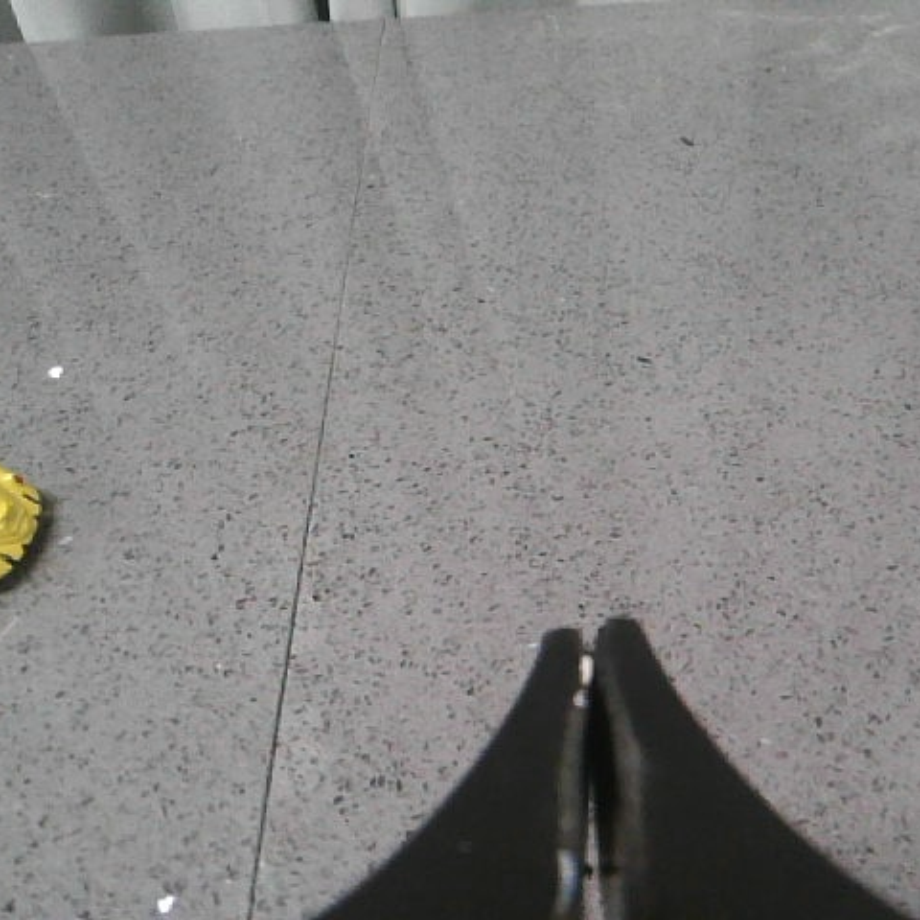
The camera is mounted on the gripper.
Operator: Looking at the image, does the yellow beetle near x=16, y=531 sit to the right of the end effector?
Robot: No.
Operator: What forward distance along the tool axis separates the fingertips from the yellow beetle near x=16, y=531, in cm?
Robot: 17.5
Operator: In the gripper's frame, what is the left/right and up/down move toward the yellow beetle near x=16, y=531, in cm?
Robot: left: 18.7; down: 6.4
